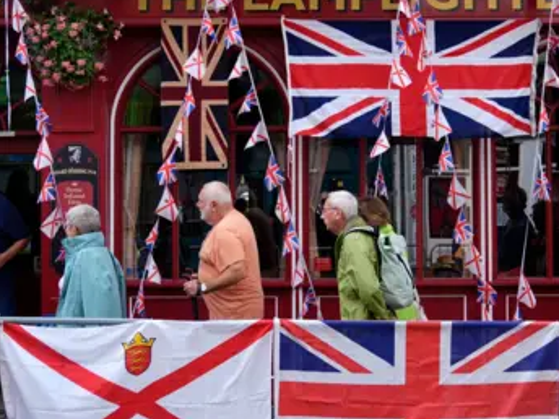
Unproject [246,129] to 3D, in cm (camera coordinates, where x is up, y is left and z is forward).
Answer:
(76, 31, 985)

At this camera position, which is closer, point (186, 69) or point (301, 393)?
point (301, 393)

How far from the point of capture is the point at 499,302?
31.9ft

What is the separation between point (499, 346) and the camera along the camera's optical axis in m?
6.36

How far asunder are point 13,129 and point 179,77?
191cm

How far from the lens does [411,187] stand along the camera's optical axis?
32.3ft

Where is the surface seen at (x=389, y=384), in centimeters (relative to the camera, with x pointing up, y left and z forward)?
(-105, -66, 634)

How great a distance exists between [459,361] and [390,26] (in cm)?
413

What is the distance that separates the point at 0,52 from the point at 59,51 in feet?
3.65

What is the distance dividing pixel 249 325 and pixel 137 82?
4.20 metres

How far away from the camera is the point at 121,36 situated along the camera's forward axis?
384 inches

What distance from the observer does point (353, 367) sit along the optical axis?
250 inches

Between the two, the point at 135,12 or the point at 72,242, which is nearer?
the point at 72,242

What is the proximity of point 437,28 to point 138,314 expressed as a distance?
12.4ft

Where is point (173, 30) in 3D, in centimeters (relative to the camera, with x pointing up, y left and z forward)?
(165, 98, 962)

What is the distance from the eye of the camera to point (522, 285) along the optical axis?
29.8ft

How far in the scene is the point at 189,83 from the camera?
922 centimetres

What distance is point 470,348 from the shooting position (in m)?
6.35

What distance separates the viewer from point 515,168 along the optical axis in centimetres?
983

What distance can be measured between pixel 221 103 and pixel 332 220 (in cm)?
269
